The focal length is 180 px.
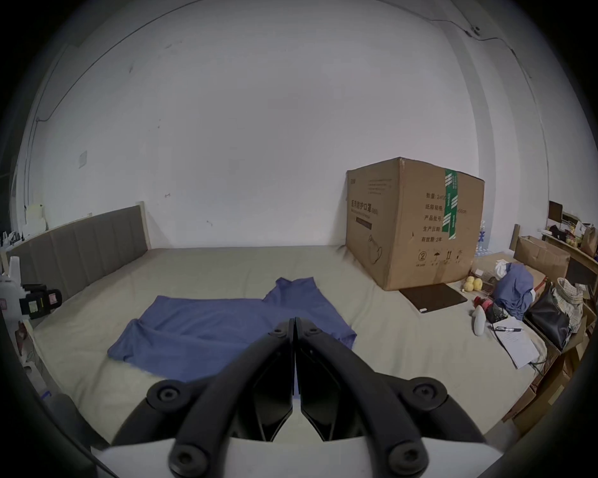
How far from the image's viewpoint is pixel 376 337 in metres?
0.403

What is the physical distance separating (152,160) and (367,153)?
4.955ft

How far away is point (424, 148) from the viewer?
1030 millimetres

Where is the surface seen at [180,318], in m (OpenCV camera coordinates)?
(-0.364, 0.241, 0.442)

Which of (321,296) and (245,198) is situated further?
(245,198)

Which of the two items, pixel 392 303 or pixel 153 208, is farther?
pixel 153 208

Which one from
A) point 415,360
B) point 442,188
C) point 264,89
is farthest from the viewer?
point 264,89

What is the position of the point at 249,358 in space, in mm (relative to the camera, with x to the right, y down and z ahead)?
(-21, 50, 63)

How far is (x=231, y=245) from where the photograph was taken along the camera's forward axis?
3.816 feet

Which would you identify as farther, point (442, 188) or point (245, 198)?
point (245, 198)

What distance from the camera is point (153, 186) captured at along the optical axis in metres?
1.005

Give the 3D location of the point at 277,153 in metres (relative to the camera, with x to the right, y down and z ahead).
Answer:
(-0.133, -0.523, 1.024)

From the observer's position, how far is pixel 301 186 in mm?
1089

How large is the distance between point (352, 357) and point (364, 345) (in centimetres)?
40.7

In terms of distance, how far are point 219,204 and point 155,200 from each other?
542mm

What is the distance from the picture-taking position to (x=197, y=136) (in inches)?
37.39

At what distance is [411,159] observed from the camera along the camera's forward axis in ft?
1.638

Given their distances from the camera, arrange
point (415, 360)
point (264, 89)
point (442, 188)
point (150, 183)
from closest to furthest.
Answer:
point (415, 360) < point (442, 188) < point (264, 89) < point (150, 183)

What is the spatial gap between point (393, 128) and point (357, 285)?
1.081m

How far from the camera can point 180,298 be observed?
21.46 inches

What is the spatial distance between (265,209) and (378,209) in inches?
26.80

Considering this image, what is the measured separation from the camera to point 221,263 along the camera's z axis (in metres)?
0.881

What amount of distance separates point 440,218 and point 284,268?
0.697 metres
